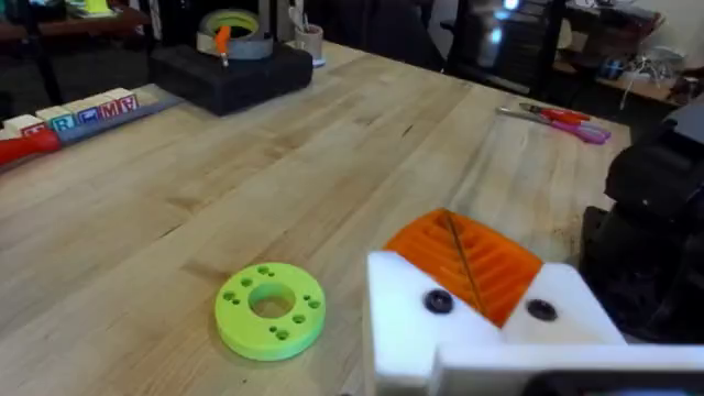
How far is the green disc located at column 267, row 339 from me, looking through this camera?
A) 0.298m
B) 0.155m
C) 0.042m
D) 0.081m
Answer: A
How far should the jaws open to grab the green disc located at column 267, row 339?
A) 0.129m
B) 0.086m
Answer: B
